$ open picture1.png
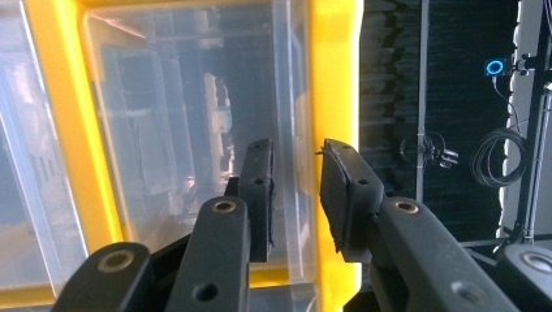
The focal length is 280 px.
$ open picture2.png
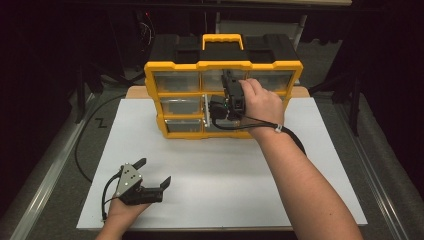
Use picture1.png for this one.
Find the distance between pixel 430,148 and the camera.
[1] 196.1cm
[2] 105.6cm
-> 1
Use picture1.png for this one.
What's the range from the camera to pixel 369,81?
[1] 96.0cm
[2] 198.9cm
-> 2
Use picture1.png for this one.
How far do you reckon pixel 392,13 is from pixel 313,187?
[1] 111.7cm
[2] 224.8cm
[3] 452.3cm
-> 2
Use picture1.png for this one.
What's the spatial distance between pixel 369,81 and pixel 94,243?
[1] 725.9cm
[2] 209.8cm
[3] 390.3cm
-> 2
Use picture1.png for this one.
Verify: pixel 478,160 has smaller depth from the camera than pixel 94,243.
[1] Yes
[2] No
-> 2
